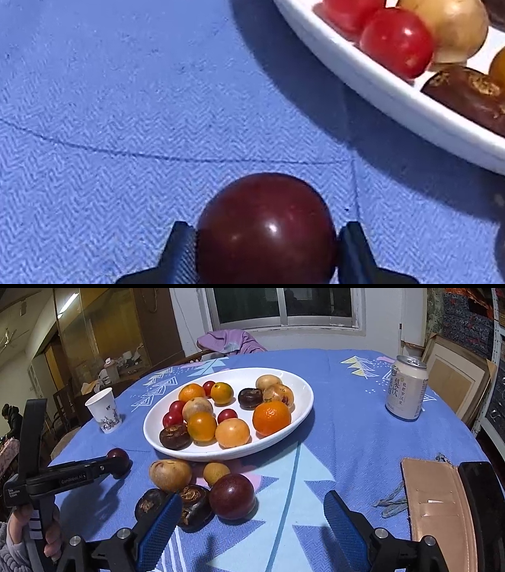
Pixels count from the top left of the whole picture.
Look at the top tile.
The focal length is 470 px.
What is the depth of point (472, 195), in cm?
17.2
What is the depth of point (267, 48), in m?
0.208
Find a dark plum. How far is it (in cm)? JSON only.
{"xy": [266, 246], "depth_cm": 10.0}
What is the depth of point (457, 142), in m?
0.148
